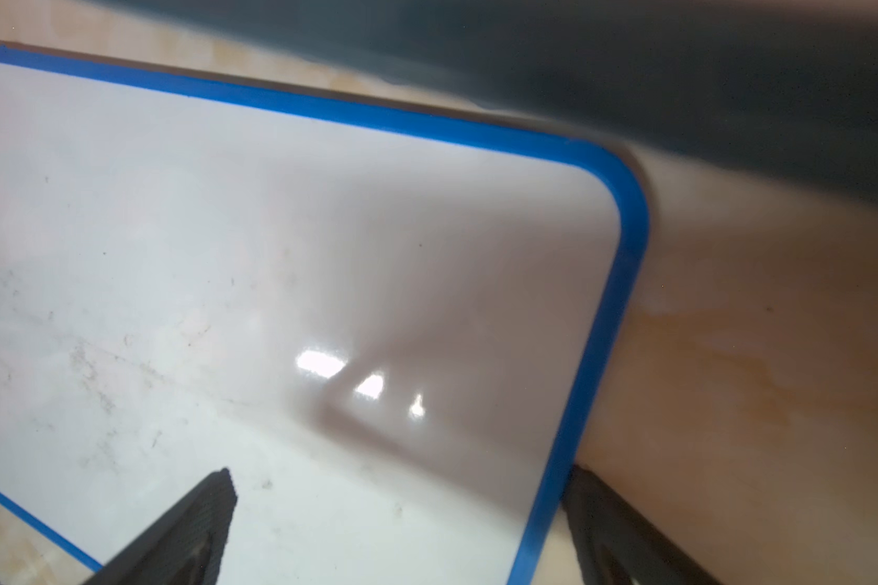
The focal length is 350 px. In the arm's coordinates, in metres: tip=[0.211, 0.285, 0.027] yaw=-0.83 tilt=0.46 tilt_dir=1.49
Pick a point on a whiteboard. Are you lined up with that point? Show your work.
Whiteboard: pixel (305, 292)
Spot straight below the gripper: (413, 458)
Error right in the image ≈ -0.037 m
Error up in the image ≈ 0.049 m
Image right, in the arm's axes = (cos(yaw), sin(yaw)) = (cos(-0.83), sin(-0.83)) = (0.675, -0.738)
Image up, in the arm's axes = (-sin(yaw), cos(yaw)) = (0.738, 0.675)
Move = error right * image right + error up * image up = -0.037 * (0.675, -0.738) + 0.049 * (0.738, 0.675) = (0.011, 0.060) m
New position = tip + move = (0.211, 0.285) + (0.011, 0.060) = (0.222, 0.345) m
Length of the move = sqrt(0.011^2 + 0.060^2) = 0.061 m
Lined up (within 0.02 m)? 0.061 >= 0.02, so no
